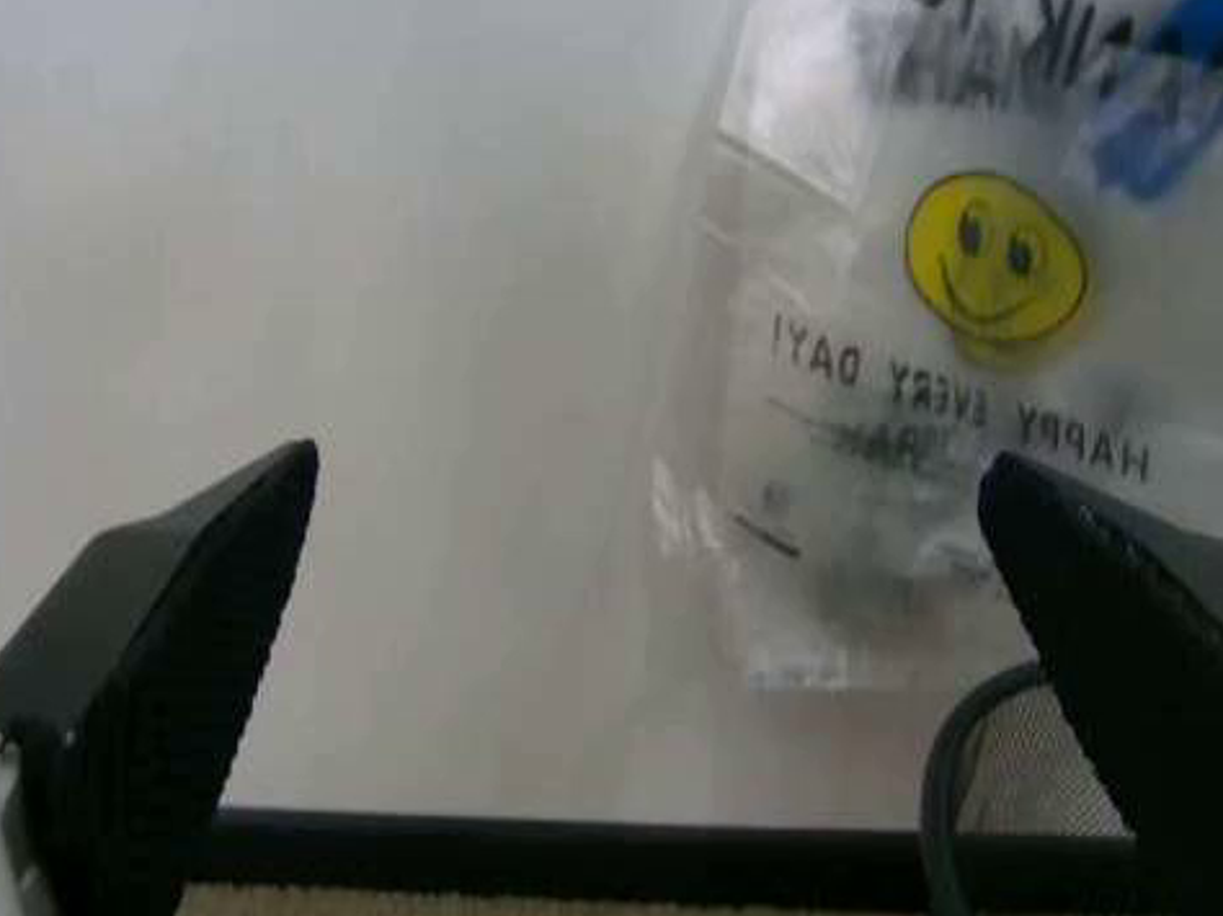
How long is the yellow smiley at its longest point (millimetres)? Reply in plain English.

98 millimetres end to end.

